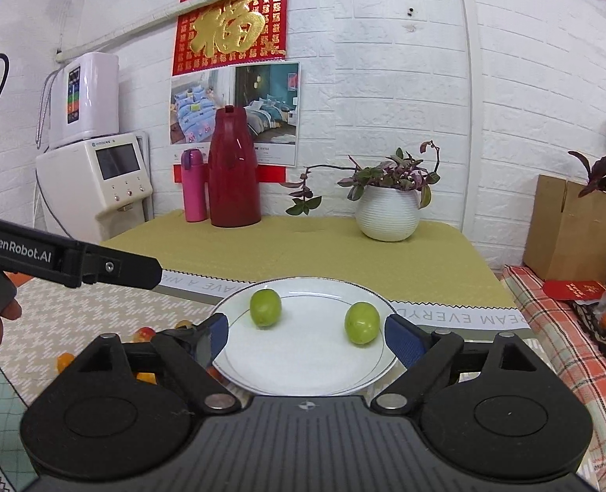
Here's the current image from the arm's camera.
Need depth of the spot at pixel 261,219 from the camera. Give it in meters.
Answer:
0.773 meters
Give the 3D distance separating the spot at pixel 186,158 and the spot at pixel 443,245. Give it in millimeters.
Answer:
648 millimeters
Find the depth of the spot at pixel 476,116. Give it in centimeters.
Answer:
57.6 centimeters
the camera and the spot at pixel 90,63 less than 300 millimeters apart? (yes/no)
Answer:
no
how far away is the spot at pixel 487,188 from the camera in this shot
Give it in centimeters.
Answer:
63.5 centimeters
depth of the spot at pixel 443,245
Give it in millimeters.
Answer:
566 millimeters
